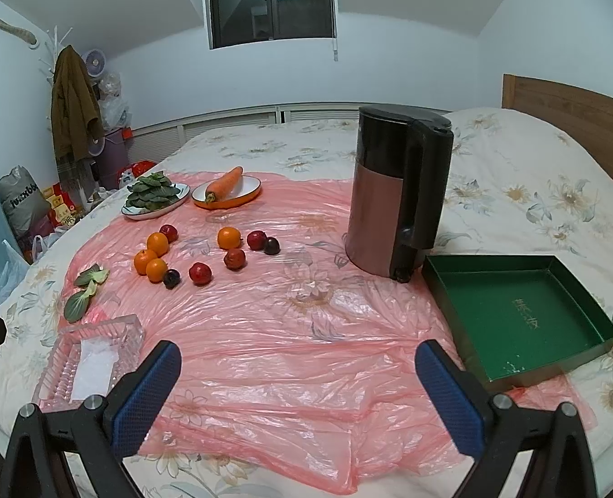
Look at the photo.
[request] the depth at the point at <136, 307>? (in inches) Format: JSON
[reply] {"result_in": 13.4}
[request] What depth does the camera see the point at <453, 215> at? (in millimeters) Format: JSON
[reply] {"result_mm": 529}
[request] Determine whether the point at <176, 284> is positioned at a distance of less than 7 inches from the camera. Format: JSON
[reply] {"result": false}
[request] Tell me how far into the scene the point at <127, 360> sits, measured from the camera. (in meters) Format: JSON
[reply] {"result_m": 0.261}
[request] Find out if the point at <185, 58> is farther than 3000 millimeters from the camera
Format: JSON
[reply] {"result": false}
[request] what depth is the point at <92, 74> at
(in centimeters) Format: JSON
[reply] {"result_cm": 131.7}
